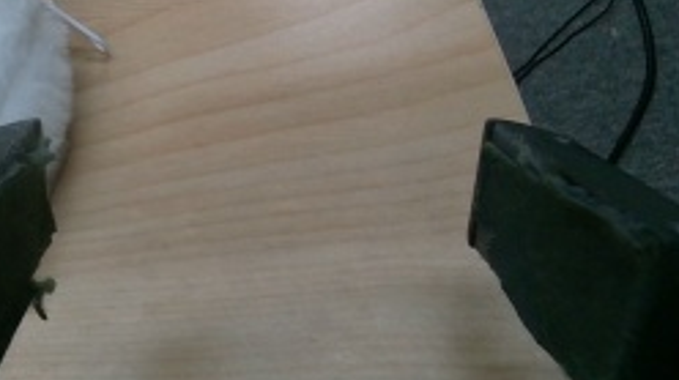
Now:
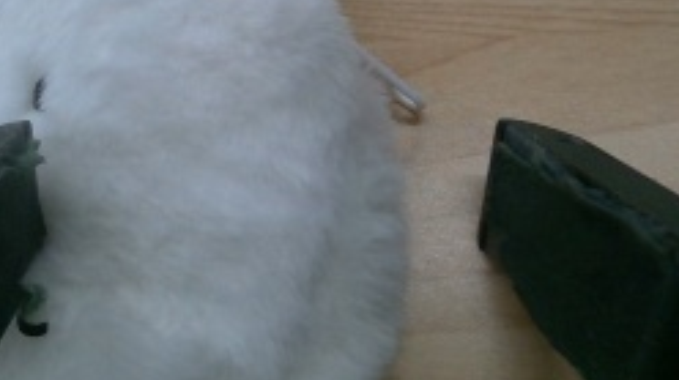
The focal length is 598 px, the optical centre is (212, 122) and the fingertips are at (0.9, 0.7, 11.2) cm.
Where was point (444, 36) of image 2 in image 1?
[132, 12]
